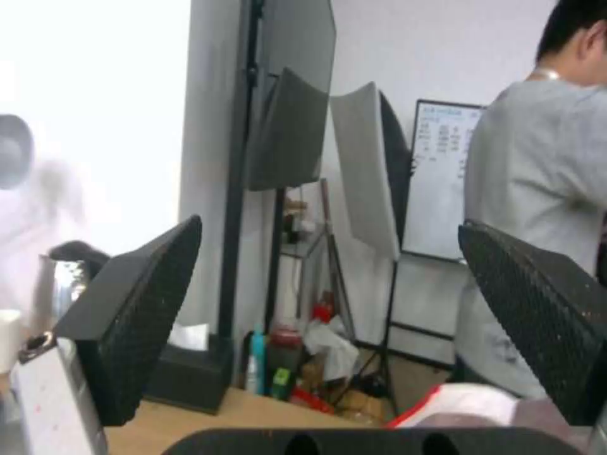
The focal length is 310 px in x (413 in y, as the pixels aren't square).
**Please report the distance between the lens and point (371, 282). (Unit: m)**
2.951

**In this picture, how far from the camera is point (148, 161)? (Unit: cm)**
75.6

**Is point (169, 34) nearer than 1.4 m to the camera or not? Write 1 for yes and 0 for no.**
1

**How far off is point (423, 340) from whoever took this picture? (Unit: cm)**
270.1

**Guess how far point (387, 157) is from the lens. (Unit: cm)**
148.9

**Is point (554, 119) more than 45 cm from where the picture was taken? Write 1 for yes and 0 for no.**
1

